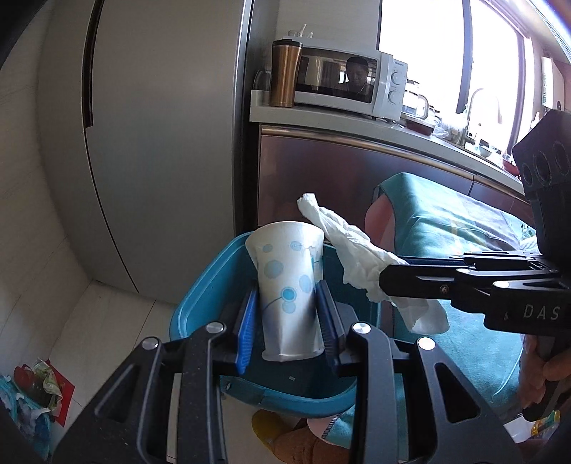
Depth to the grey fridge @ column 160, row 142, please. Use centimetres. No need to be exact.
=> 44 cm
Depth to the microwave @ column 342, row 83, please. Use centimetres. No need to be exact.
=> 58 cm
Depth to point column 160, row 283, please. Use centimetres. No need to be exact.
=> 73 cm
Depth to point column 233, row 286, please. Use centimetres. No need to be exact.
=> 28 cm
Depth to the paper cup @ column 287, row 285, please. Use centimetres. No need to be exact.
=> 11 cm
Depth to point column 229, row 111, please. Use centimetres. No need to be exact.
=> 41 cm
